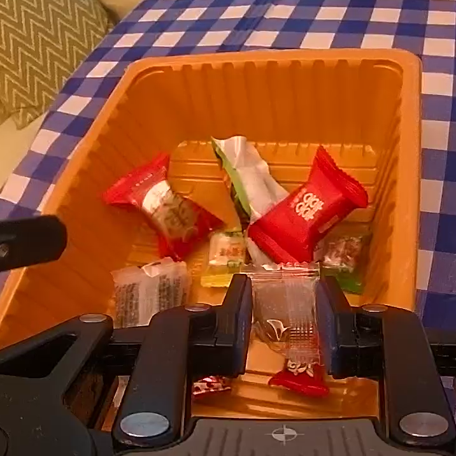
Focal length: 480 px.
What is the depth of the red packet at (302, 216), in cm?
27.4
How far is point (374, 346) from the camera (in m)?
0.09
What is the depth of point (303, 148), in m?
0.35
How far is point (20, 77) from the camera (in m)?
1.02
